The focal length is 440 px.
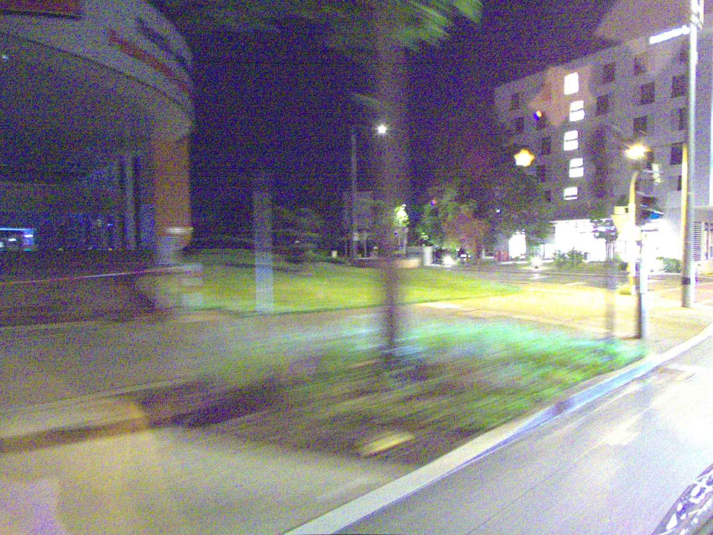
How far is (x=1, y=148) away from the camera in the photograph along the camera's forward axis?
4277 centimetres

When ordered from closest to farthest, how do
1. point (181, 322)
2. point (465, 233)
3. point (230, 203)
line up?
point (181, 322)
point (465, 233)
point (230, 203)

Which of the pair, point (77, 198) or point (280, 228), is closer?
point (280, 228)

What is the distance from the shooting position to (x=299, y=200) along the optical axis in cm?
6039

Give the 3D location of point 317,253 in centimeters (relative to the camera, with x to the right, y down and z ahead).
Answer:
(-147, -49, 1660)

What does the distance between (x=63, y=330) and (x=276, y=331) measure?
3.36 m

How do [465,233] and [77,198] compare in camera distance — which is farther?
[77,198]

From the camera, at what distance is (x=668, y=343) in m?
8.03

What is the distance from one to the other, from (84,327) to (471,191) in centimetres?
3834

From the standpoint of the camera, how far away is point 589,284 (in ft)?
73.8

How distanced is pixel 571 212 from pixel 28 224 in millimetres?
82535

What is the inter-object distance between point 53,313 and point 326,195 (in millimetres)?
53319

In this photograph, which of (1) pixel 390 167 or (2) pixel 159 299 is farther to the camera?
(2) pixel 159 299

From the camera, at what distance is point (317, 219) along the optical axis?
1636 centimetres

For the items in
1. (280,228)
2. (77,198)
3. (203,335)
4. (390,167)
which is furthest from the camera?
(77,198)

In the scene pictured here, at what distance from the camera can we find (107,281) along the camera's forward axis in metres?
13.0

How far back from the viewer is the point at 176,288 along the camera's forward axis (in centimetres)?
1113

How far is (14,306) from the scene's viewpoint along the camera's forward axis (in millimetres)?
8813

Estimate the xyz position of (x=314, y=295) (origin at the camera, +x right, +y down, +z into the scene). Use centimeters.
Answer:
(-111, 72, 1169)

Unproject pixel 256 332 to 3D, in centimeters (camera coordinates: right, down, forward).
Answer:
(-162, 103, 721)

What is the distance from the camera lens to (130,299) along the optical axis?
1009cm

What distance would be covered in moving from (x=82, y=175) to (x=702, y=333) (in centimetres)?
6840

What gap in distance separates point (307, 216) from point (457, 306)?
22.8 ft
